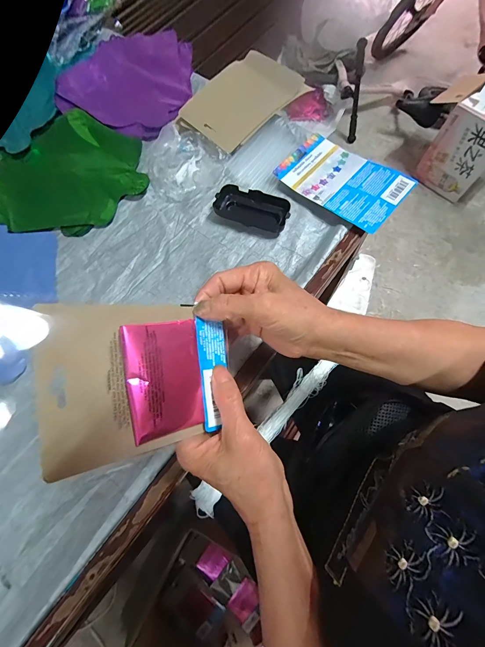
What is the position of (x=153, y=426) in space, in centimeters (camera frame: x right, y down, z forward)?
(-6.8, 7.9, 23.1)

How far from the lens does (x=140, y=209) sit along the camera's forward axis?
476mm

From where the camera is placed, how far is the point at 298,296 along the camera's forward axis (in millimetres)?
271

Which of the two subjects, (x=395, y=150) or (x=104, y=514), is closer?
(x=104, y=514)

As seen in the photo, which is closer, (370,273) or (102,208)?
(102,208)

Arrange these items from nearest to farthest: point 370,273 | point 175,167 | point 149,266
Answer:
1. point 149,266
2. point 175,167
3. point 370,273

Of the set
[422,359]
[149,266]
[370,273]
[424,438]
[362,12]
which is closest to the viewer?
[424,438]

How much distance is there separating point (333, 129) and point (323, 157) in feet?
4.147

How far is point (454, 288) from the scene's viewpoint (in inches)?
46.58

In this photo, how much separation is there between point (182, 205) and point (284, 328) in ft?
1.028

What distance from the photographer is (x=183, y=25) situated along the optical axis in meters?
1.738

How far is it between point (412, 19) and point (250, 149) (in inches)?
66.85

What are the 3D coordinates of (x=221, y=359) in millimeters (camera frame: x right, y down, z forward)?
(-20, 34, 285)

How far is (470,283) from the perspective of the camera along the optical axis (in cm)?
118.2

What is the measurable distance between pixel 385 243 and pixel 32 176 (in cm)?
121.2

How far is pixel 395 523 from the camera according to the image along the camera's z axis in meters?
0.230

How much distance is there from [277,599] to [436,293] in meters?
1.232

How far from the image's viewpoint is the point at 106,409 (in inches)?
8.71

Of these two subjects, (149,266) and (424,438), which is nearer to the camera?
(424,438)

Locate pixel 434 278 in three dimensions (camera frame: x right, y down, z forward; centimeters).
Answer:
(76.5, -17.7, 120.0)

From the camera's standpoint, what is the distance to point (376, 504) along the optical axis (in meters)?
0.256

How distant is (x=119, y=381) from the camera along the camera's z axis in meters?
0.223

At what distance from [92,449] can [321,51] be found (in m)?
2.026
